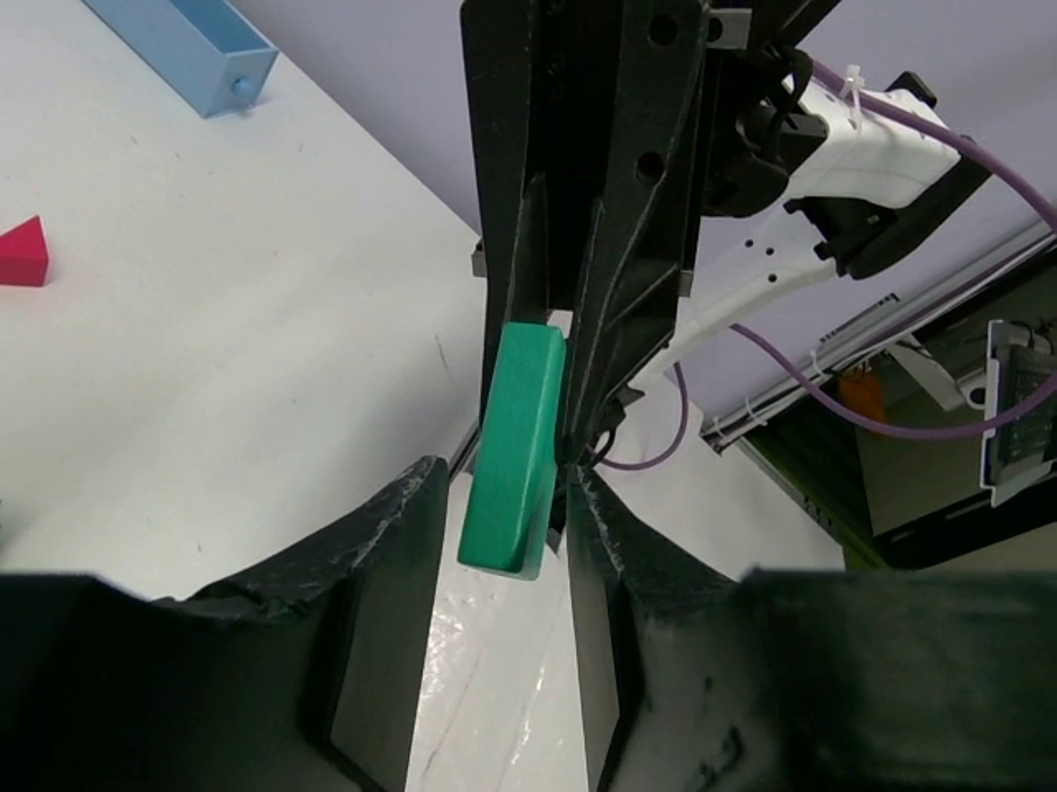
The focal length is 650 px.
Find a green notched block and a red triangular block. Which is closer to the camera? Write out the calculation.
Green notched block: pixel (507, 512), depth ≈ 14.8 cm
Red triangular block: pixel (23, 248), depth ≈ 42.8 cm
Depths: 14.8 < 42.8
Closer to the camera: green notched block
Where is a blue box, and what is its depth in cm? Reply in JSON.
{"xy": [195, 42], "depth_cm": 59.8}
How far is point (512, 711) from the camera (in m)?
0.51
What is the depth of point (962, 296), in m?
0.72
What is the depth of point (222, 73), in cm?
60.9
